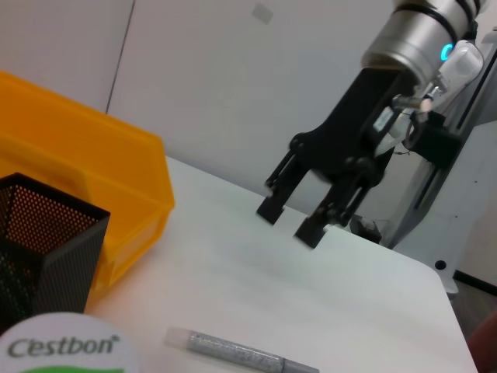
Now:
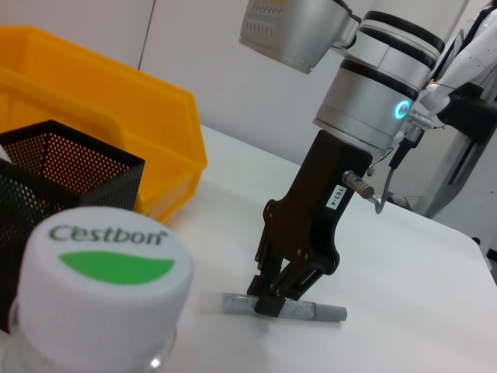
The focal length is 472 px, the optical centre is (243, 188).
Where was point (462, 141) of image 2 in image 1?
[426, 167]
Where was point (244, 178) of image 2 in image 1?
[212, 213]
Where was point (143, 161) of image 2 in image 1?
[108, 213]
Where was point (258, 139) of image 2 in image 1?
[228, 172]
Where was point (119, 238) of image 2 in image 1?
[72, 349]
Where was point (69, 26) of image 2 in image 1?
[39, 64]
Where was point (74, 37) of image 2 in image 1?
[44, 75]
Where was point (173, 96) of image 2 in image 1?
[141, 140]
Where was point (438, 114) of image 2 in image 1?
[403, 141]
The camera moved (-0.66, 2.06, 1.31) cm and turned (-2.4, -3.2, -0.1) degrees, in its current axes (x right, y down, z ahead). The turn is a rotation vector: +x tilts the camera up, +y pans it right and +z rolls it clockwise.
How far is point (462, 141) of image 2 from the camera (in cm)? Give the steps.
Same point in image 1: (426, 167)
Lens distortion: small
With the camera's turn undone = (426, 167) rotated by (2.4, 3.2, 0.1) degrees = (458, 147)
Shift in y = 147 - 141 = 6 px, too small to triangulate
Estimated depth: about 192.5 cm
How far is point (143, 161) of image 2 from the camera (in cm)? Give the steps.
Same point in image 1: (108, 213)
Lens distortion: small
With the camera's turn undone = (108, 213) rotated by (2.4, 3.2, 0.1) degrees = (136, 193)
Shift in y = 193 - 161 = 32 px
Pixels from centre = 193 - 188 = 5 px
Depth = (focal length * move down - pixels from centre * move ahead) / shift = (472 * 2.06 - 5 * 1.31) / 32 = (972.32 - 6.55) / 32 = 965.77 / 32 = 30.2 cm
